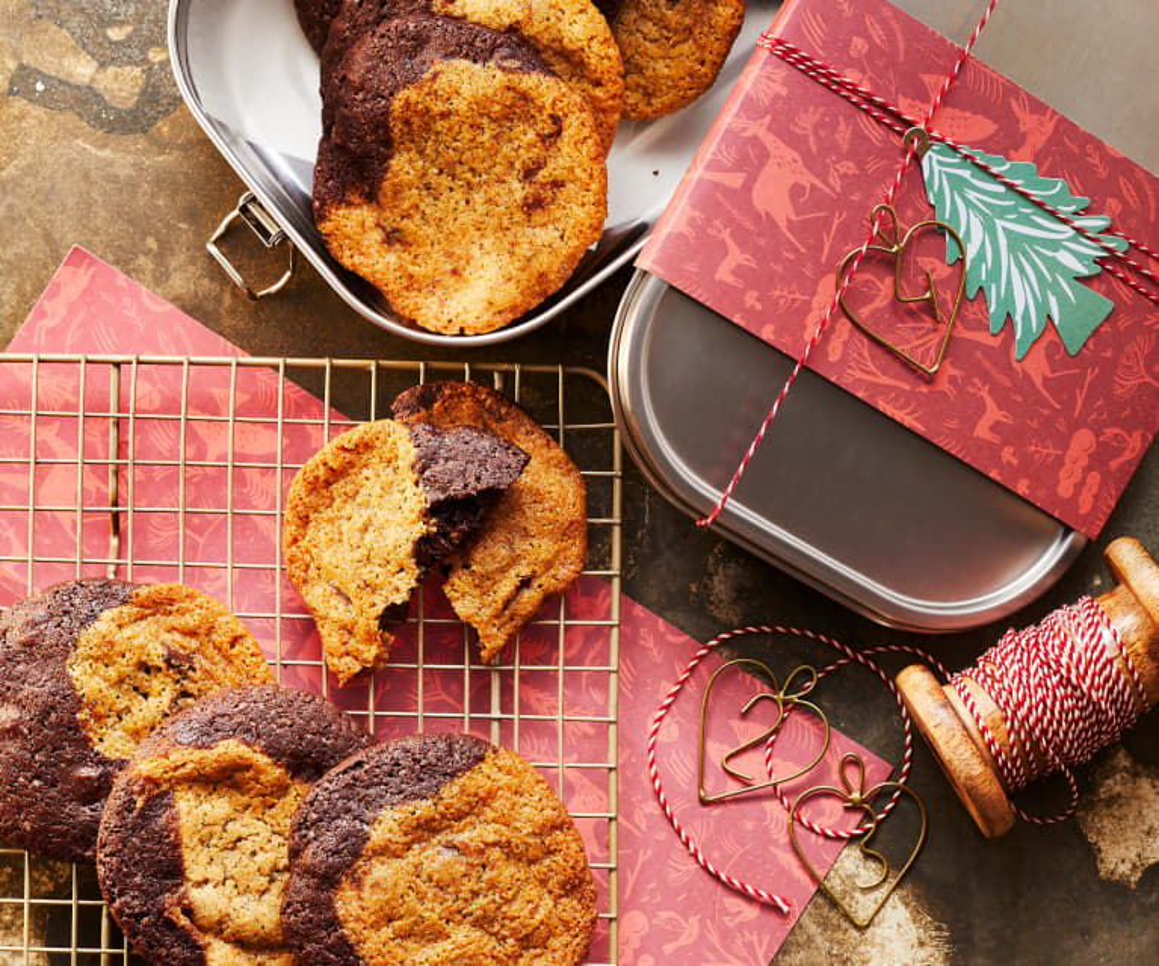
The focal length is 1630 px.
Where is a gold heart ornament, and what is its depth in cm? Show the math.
Location: (865, 806)
Opposite edges: (849, 753), (869, 922)
Apparent size = √((869 − 849)² + (922 − 753)²) = 170 px
Physical size ≈ 4.9 cm
Depth = focal length × physical size ÷ apparent size = 1630 × 4.9 ÷ 170 = 47.0 cm
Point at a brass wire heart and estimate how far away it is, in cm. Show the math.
Location: (907, 300)
Opposite edges: (887, 204), (927, 377)
Apparent size = √((927 − 887)² + (377 − 204)²) = 178 px
Physical size ≈ 4.5 cm
Depth = focal length × physical size ÷ apparent size = 1630 × 4.5 ÷ 178 = 41.2 cm
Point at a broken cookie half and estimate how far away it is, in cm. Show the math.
Location: (384, 525)
Opposite edges: (315, 619), (460, 428)
Apparent size = √((460 − 315)² + (619 − 428)²) = 240 px
Physical size ≈ 6.4 cm
Depth = focal length × physical size ÷ apparent size = 1630 × 6.4 ÷ 240 = 43.5 cm
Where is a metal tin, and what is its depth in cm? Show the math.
Location: (822, 476)
Opposite edges: (614, 349), (1031, 599)
Apparent size = √((1031 − 614)² + (599 − 349)²) = 486 px
Physical size ≈ 12.6 cm
Depth = focal length × physical size ÷ apparent size = 1630 × 12.6 ÷ 486 = 42.3 cm
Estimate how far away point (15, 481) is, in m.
0.468
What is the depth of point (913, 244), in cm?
41.8
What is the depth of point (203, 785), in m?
0.416
